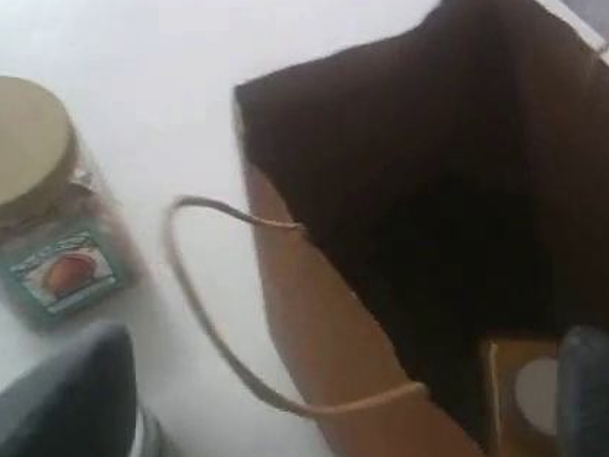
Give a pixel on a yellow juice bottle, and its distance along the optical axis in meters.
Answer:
(529, 415), 0.352 meters

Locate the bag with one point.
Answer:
[319,291]

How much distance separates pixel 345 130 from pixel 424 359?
0.179 m

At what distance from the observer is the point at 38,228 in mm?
424

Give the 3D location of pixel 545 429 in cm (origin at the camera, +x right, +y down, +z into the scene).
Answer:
(11.5, 9.6, 34.5)

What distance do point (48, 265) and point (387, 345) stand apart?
0.965 feet

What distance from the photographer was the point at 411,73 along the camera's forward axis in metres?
0.344

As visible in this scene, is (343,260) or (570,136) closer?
(570,136)

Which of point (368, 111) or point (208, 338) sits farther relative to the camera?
point (208, 338)

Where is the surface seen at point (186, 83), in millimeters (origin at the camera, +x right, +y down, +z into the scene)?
(-105, -128, 640)

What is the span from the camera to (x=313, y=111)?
32.8 centimetres

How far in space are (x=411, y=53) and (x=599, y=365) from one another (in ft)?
0.827

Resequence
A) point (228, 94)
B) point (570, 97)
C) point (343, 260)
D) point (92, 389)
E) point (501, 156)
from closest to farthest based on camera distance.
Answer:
point (92, 389) → point (570, 97) → point (501, 156) → point (343, 260) → point (228, 94)

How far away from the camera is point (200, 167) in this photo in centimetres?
59.6

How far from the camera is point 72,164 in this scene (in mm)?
420

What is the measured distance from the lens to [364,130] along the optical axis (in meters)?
0.366

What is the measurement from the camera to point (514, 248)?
0.457 m

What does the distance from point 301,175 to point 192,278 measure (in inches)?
8.22

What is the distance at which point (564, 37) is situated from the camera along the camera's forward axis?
32.4 cm
